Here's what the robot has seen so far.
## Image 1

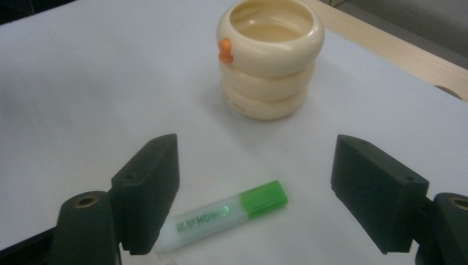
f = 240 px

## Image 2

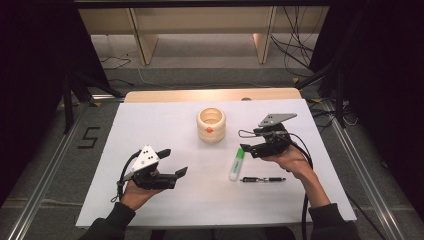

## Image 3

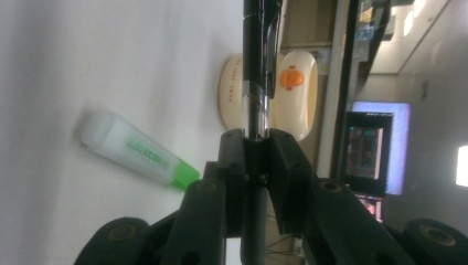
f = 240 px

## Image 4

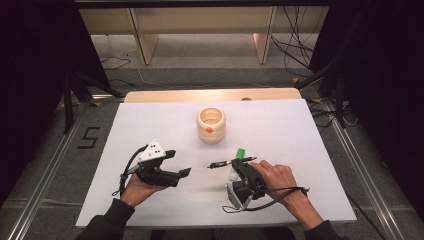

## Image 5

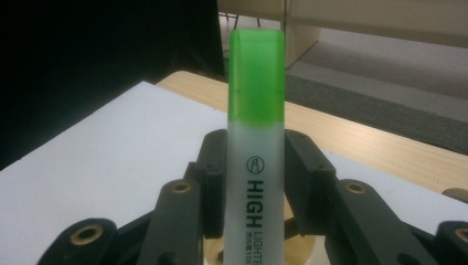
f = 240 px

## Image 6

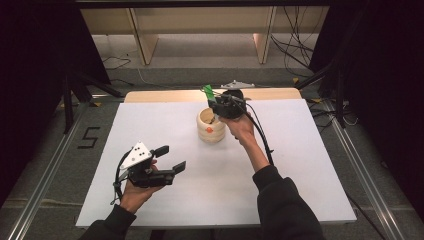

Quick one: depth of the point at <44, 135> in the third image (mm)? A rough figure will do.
119

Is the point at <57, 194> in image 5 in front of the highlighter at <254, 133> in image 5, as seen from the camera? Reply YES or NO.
NO.

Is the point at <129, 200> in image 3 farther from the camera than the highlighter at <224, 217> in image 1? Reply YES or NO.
NO.

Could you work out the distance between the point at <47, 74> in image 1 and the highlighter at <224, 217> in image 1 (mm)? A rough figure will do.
316

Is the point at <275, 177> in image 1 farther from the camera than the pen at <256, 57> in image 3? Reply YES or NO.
YES.

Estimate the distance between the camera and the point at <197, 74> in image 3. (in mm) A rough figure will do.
236

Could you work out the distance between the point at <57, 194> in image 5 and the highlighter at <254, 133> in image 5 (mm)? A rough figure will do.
344

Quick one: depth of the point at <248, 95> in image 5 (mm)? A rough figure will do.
81

